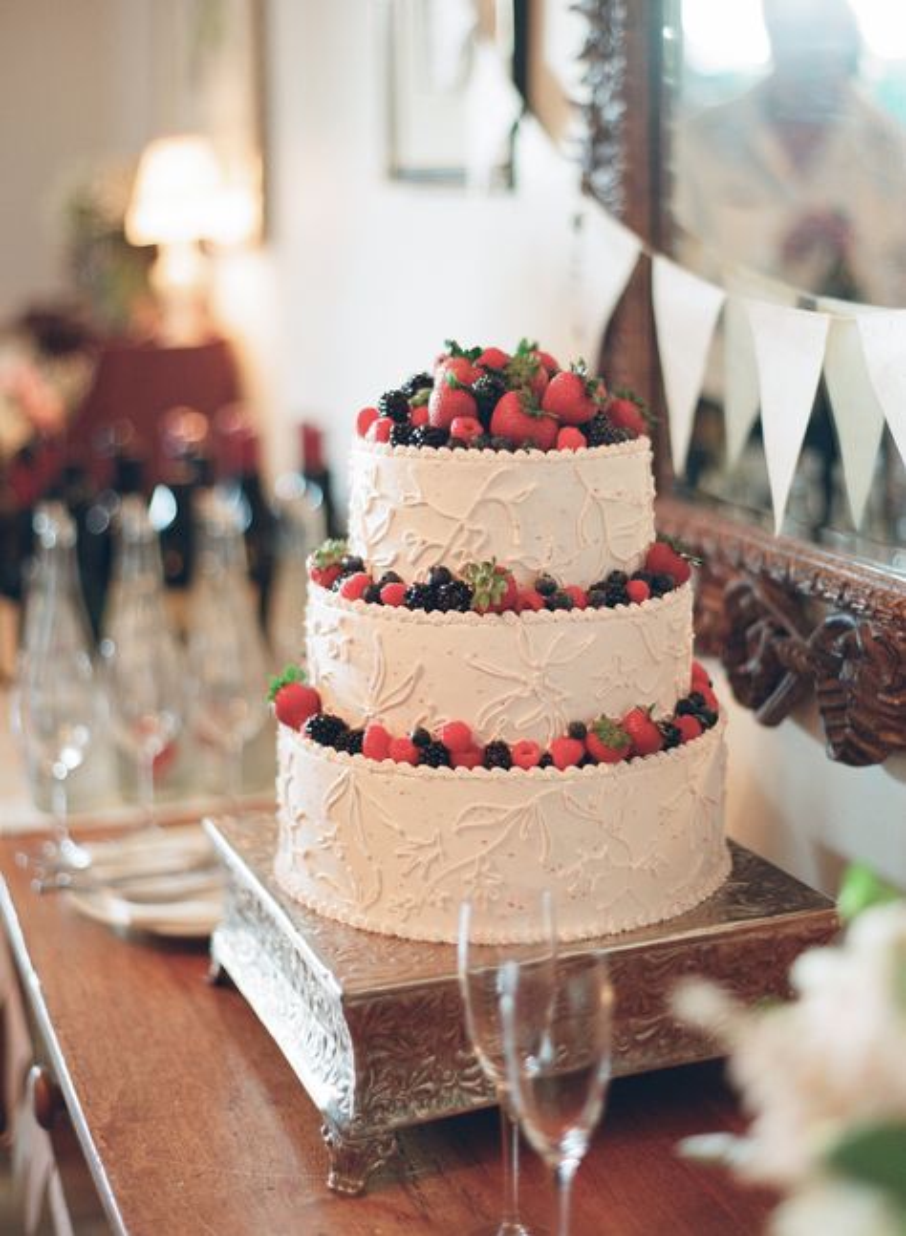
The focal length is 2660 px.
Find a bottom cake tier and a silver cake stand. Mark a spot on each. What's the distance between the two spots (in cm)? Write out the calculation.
Bottom cake tier: at (501, 839), depth ≈ 191.9 cm
Silver cake stand: at (411, 992), depth ≈ 188.4 cm
Difference across the image ≈ 12.4 cm
Depth difference = 191.9 − 188.4 = 3.5 cm
Distance = √(difference across the image² + depth difference²) = √(12.4² + 3.5²) = 12.9 cm
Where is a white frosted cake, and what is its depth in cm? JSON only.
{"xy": [501, 671], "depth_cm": 192.0}
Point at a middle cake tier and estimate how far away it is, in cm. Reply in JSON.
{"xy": [497, 665], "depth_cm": 191.9}
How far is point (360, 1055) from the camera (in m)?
1.879
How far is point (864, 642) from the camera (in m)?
2.043
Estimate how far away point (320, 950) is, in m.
1.947
